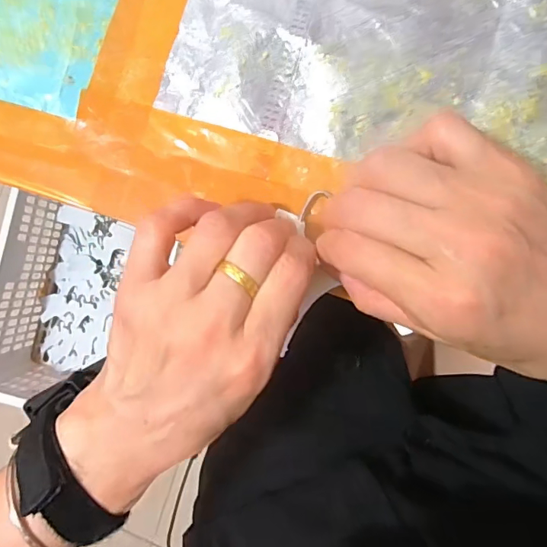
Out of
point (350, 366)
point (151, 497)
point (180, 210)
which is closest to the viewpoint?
point (180, 210)

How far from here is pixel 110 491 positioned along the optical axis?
21.8 centimetres

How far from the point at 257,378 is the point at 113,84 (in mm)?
179

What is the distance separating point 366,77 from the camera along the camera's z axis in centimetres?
24.4

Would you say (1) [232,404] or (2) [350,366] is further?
(2) [350,366]

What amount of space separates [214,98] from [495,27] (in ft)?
0.50

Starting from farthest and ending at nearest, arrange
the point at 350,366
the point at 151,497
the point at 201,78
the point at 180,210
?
the point at 151,497
the point at 350,366
the point at 201,78
the point at 180,210

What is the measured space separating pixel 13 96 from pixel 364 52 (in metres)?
0.20

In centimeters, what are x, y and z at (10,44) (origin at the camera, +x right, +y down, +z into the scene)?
(-15.9, -13.8, 24.4)

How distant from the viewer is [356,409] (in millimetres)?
397

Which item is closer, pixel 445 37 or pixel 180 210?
pixel 180 210

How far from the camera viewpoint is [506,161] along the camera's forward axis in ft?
0.62

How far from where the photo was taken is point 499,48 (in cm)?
24.6

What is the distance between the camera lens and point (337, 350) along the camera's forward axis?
0.40 m

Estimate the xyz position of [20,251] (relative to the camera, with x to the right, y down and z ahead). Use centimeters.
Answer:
(-47.1, -4.3, 79.6)

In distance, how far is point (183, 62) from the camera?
0.798 feet

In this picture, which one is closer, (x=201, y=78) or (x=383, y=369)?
(x=201, y=78)

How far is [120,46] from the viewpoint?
0.24m

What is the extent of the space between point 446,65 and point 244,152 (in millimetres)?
116

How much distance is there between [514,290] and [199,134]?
0.16m

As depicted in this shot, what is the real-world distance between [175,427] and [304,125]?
0.16m

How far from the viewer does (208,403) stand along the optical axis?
196 millimetres

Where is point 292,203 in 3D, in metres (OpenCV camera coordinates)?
(0.009, -0.039, 0.247)
